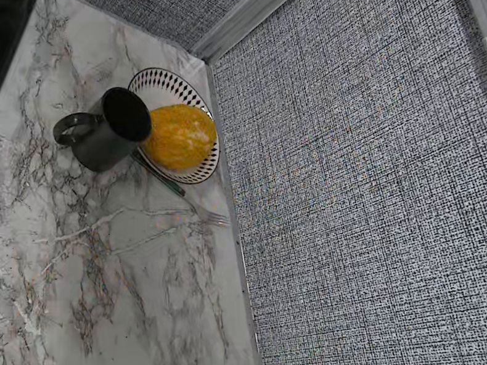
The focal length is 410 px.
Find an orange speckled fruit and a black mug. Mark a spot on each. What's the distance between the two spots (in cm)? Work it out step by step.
Orange speckled fruit: at (180, 143), depth ≈ 67.2 cm
Black mug: at (102, 133), depth ≈ 55.5 cm
Offset across the image ≈ 10.1 cm
Depth offset = 67.2 - 55.5 = 11.7 cm
Total distance = √(offset across the image² + depth offset²) = √(10.1² + 11.7²) = 15.5 cm
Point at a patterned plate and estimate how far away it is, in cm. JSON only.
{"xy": [164, 89], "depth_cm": 75.3}
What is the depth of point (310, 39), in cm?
77.7
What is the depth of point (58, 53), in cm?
64.4
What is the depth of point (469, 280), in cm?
55.0
